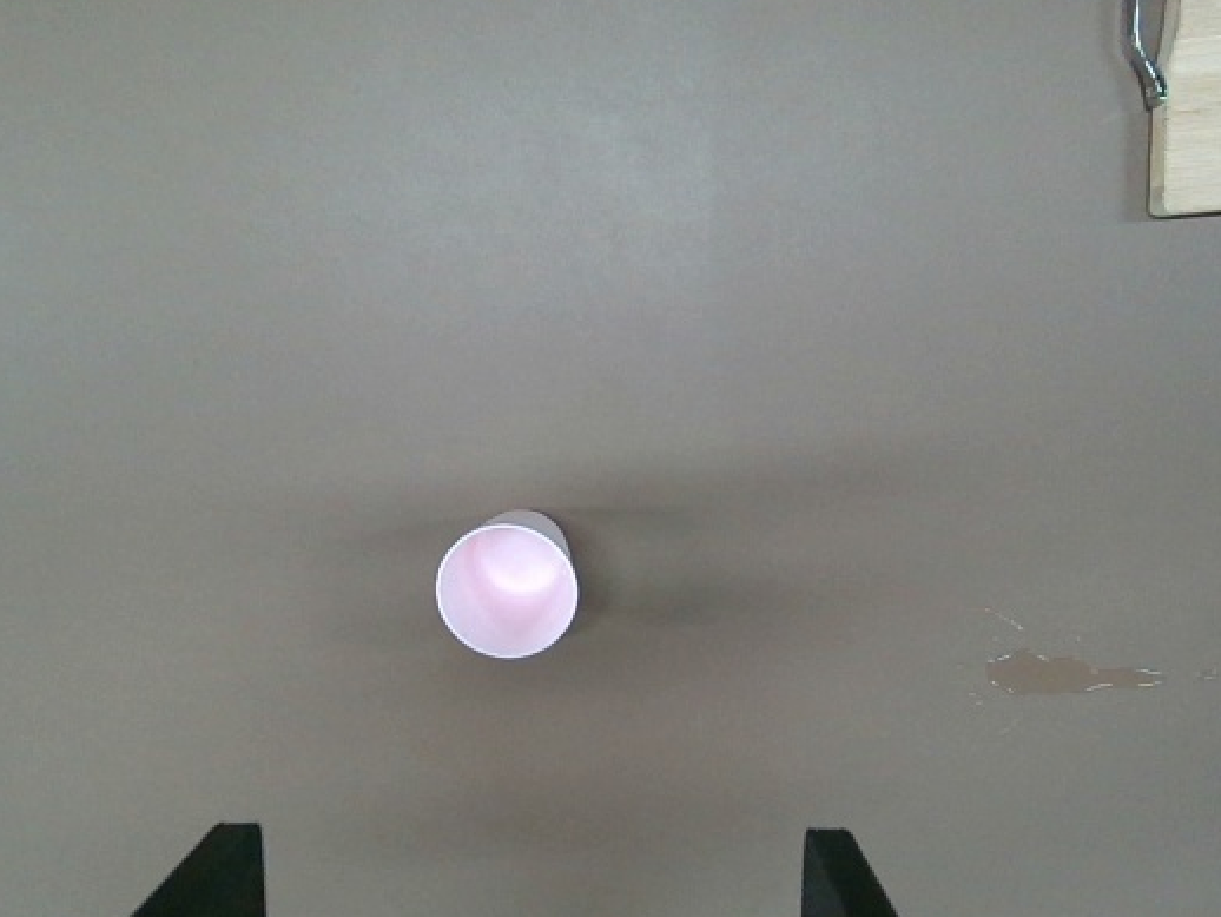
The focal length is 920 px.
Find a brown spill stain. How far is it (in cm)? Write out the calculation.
Location: (1021, 670)
Edges: (988, 673), (1158, 673)
Size in pixels = 1158 − 988 = 170 px
Real size ≈ 10.9 cm
Depth = focal length × real size ÷ size in pixels = 920 × 10.9 ÷ 170 = 59.0 cm
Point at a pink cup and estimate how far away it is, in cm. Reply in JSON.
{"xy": [507, 585], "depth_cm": 55.6}
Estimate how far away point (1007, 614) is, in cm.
57.6
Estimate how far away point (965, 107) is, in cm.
50.8
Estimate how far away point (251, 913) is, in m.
0.146
